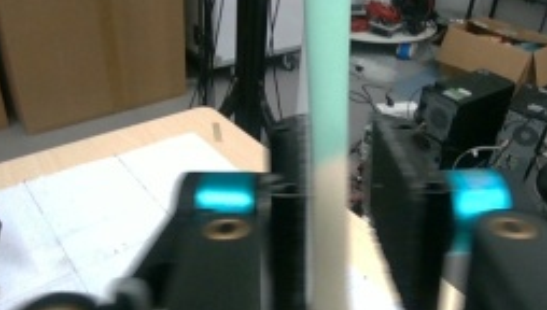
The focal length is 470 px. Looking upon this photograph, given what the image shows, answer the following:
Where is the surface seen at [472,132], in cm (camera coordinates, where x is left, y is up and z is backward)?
(-74.3, 8.5, -171.4)

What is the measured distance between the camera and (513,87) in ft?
5.769

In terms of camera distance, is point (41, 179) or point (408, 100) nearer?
point (41, 179)

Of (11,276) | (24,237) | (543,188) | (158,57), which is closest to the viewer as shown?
(11,276)

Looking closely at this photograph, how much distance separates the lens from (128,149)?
0.754 m

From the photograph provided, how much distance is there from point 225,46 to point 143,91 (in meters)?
0.440

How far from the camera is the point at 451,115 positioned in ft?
5.301

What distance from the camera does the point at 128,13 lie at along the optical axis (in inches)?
76.58

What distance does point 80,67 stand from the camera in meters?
1.927

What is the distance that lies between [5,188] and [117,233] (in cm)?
18.7

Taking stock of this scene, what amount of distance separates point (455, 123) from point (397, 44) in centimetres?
142.7

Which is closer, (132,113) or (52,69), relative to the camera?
(52,69)

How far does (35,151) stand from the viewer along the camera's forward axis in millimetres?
1846

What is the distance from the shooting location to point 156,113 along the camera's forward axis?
2.165m

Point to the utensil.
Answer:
(326,20)

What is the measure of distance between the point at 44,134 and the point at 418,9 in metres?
2.473

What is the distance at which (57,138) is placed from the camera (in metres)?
1.926

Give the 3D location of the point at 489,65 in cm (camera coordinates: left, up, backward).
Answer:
(-116.0, 47.9, -244.4)
